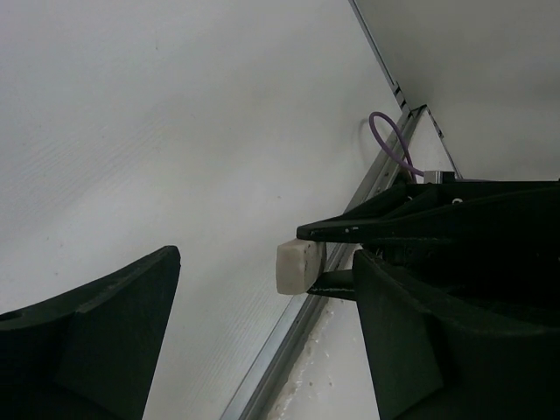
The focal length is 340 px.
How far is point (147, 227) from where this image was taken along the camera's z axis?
0.286 m

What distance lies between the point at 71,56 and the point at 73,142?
0.224 feet

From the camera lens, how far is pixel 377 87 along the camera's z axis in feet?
1.943

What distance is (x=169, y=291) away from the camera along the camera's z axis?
140 mm

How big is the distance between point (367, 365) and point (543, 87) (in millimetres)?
590

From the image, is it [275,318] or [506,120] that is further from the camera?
[506,120]

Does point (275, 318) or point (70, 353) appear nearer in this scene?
point (70, 353)

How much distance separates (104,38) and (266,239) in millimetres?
237

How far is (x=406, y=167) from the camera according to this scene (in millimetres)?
574

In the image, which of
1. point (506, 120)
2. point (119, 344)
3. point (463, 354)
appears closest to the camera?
point (463, 354)

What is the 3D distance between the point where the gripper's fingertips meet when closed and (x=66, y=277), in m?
0.173

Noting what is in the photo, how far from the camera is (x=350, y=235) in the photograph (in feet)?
0.506

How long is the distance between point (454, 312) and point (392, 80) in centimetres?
68.2

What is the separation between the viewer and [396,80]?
2.253ft

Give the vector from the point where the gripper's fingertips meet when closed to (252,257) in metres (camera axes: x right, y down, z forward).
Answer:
(-0.019, 0.027, 0.209)

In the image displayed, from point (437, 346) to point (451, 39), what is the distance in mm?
733

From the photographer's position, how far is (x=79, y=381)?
7.7 cm

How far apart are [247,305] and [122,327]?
0.255 m

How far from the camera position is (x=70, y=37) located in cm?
26.2

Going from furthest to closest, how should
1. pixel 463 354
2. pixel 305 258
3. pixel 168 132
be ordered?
pixel 168 132 → pixel 305 258 → pixel 463 354

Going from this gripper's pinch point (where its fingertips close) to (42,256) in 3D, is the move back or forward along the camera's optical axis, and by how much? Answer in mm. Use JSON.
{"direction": "forward", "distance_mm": 84}

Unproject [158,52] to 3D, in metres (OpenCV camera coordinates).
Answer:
(-0.108, -0.150, 0.313)

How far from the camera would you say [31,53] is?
244 millimetres

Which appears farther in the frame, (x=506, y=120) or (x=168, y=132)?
(x=506, y=120)

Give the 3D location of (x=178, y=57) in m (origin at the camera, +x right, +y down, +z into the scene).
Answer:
(-0.094, -0.152, 0.327)

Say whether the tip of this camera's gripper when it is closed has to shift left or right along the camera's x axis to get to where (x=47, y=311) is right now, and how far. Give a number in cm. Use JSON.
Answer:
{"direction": "left", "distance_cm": 4.7}

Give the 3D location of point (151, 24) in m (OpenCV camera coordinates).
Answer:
(-0.115, -0.175, 0.311)
